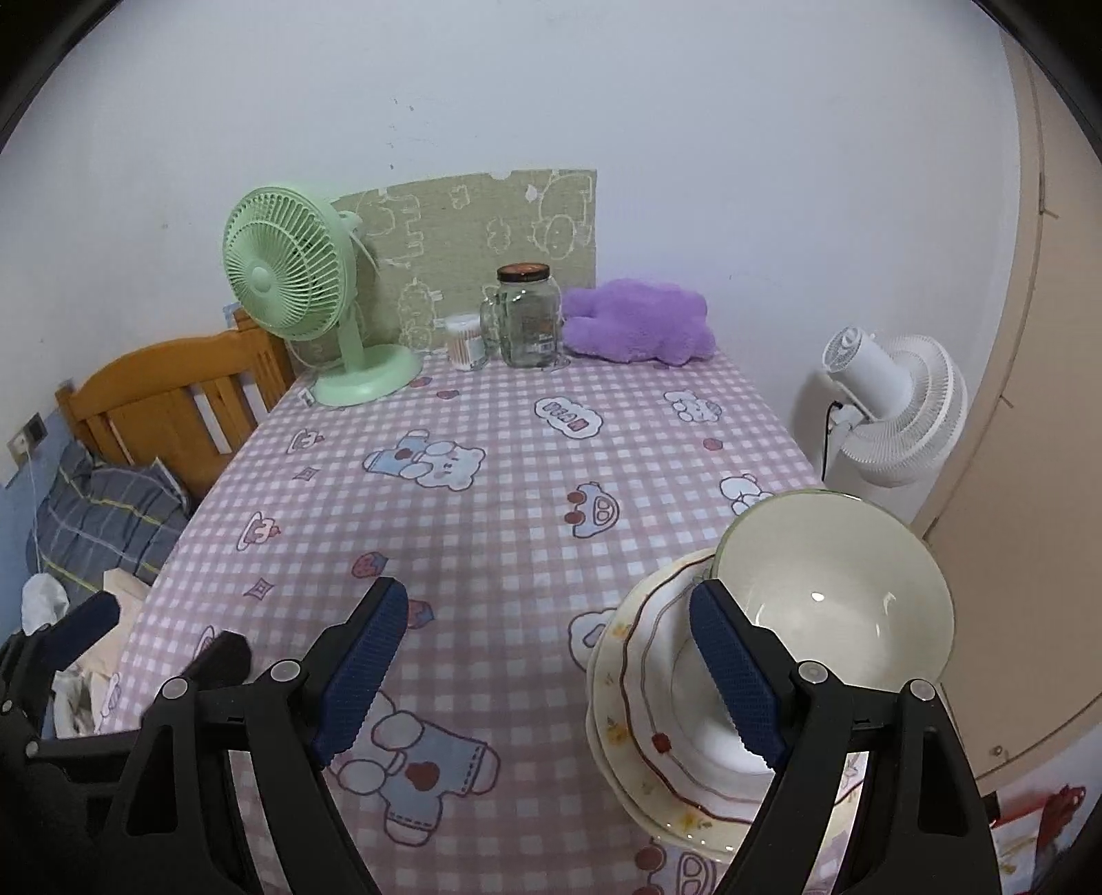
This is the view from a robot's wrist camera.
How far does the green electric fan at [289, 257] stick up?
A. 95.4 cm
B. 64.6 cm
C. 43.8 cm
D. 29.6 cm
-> D
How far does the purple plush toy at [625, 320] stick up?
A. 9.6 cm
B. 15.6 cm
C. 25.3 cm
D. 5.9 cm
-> A
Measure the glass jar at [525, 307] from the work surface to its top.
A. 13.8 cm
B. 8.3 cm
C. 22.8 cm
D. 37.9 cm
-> A
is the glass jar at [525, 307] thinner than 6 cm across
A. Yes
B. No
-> B
